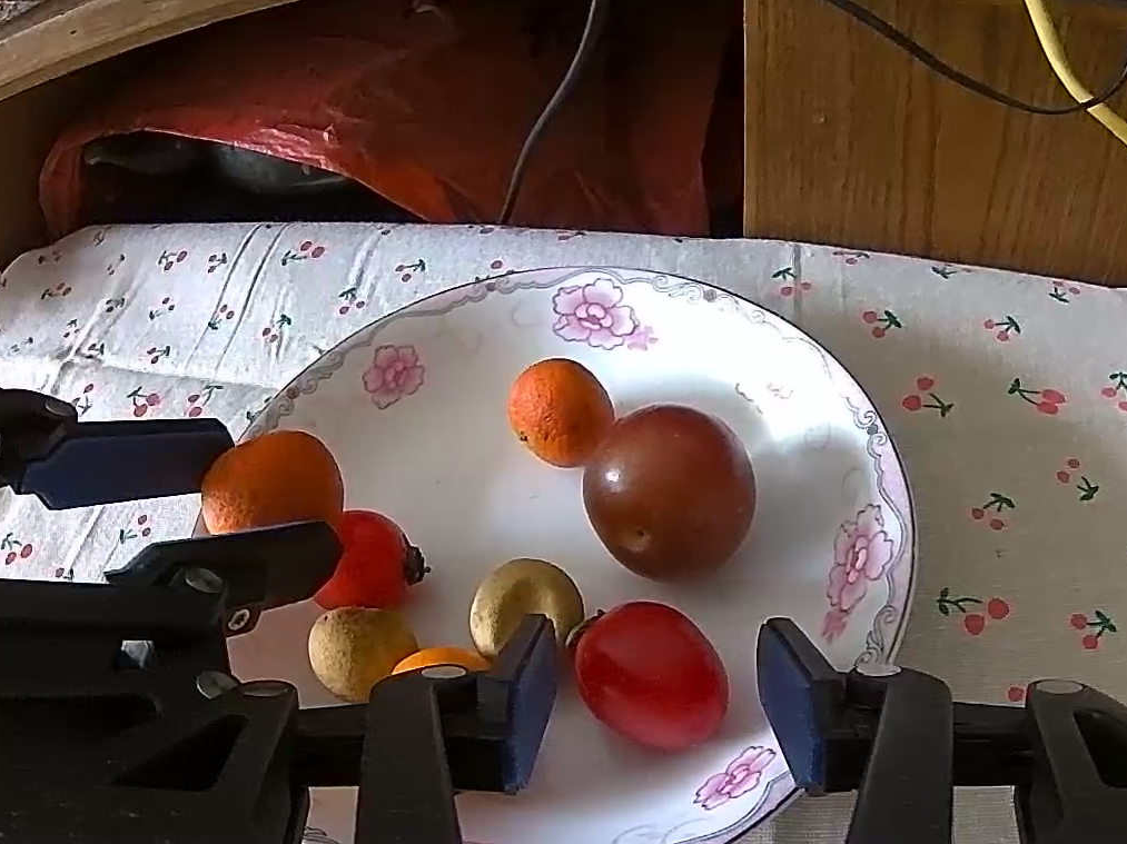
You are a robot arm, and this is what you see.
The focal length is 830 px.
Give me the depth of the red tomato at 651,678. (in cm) Approximately 16.4 centimeters.
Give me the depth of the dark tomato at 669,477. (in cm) Approximately 18.3 centimeters.
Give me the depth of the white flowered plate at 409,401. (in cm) Approximately 24.2 centimeters.
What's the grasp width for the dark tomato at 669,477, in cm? Around 4.0 centimeters across.
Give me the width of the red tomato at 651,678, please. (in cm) Something like 2.9 centimeters.
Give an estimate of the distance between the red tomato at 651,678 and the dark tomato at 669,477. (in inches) Roughly 1.8 inches.
